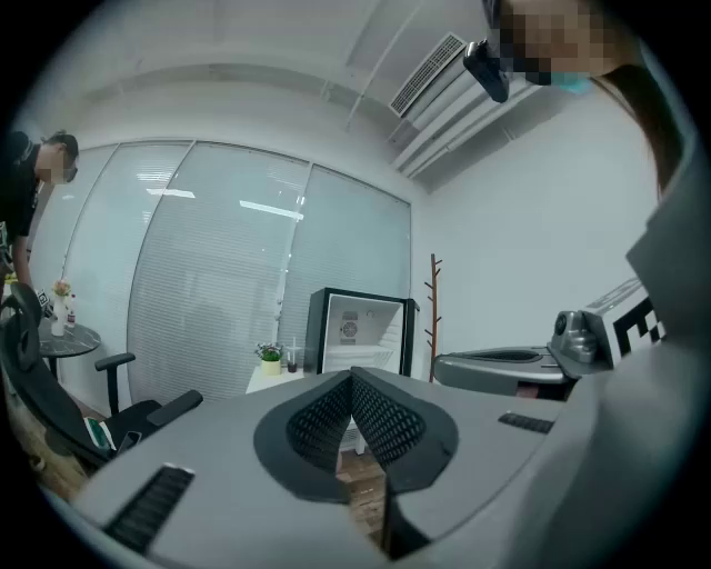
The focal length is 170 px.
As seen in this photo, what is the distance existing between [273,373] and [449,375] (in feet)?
3.19

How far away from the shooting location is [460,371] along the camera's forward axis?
10.6cm

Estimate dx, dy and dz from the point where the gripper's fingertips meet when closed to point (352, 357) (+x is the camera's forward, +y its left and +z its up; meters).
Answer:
(0.749, 0.019, -0.342)

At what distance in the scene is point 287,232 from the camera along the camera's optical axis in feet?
3.58

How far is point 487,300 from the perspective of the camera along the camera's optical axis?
41.03 inches

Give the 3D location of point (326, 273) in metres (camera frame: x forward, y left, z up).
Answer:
(1.172, 0.203, 0.072)

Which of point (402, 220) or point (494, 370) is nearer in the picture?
point (494, 370)

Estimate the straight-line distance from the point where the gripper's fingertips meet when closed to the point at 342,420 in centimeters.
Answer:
4.2

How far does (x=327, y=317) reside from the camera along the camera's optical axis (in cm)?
63.2

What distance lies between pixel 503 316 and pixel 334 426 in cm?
133.1

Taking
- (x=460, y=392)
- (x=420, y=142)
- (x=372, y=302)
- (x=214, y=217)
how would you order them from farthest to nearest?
(x=420, y=142) → (x=214, y=217) → (x=372, y=302) → (x=460, y=392)

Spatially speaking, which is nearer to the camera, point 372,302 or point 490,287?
point 372,302

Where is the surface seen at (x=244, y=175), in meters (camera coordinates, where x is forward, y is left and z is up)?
(0.999, 0.827, 0.824)

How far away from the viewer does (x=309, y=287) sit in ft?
3.64

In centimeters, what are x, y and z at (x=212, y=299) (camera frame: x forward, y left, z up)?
(84.6, 87.0, -9.5)

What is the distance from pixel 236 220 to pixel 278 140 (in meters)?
0.86

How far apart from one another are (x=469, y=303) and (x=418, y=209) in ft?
3.64

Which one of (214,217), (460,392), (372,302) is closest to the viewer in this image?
(460,392)

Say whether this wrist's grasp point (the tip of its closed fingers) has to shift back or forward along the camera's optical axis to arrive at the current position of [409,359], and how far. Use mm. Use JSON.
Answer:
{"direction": "forward", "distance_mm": 607}

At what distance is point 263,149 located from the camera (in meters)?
1.06

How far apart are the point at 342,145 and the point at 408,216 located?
987mm

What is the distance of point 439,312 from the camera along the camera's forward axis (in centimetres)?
139.8

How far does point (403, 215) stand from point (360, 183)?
0.52 meters

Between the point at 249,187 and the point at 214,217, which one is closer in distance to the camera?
the point at 214,217

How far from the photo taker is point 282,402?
0.06 meters

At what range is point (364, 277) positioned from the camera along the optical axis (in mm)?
1298

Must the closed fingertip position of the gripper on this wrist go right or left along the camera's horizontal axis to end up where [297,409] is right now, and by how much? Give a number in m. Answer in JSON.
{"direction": "left", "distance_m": 0.032}
